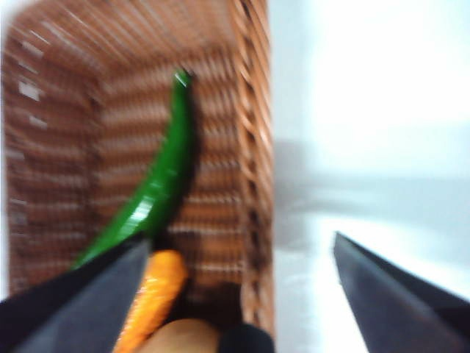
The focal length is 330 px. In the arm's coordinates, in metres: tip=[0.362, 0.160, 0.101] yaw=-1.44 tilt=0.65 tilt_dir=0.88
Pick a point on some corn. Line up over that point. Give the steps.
Corn: pixel (150, 295)
Spot straight below the gripper: (250, 237)
Offset right in the image ≈ -0.062 m
Offset up in the image ≈ -0.034 m
Image right, in the arm's axes = (cos(yaw), sin(yaw)) = (cos(-1.44), sin(-1.44)) = (0.130, -0.991)
Image up, in the arm's axes = (-sin(yaw), cos(yaw)) = (0.991, 0.130)
Move = offset right × image right + offset up × image up = -0.062 × (0.130, -0.991) + (-0.034) × (0.991, 0.130) = (-0.042, 0.057) m
New position = tip + move = (0.362, 0.160) + (-0.042, 0.057) = (0.320, 0.217) m
Distance to move = √((-0.042)² + 0.057²) = 0.071 m
Lined up before moving (within 0.02 m)? 0.071 ≥ 0.02, so no
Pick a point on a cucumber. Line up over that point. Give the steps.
Cucumber: pixel (158, 184)
Spot straight below the gripper: (250, 237)
Offset right in the image ≈ -0.070 m
Offset up in the image ≈ 0.024 m
Image right, in the arm's axes = (cos(yaw), sin(yaw)) = (cos(-1.44), sin(-1.44)) = (0.130, -0.991)
Image up, in the arm's axes = (-sin(yaw), cos(yaw)) = (0.991, 0.130)
Move = offset right × image right + offset up × image up = -0.070 × (0.130, -0.991) + 0.024 × (0.991, 0.130) = (0.015, 0.072) m
New position = tip + move = (0.362, 0.160) + (0.015, 0.072) = (0.377, 0.232) m
Distance to move = √(0.015² + 0.072²) = 0.074 m
Lined up before moving (within 0.02 m)? 0.074 ≥ 0.02, so no
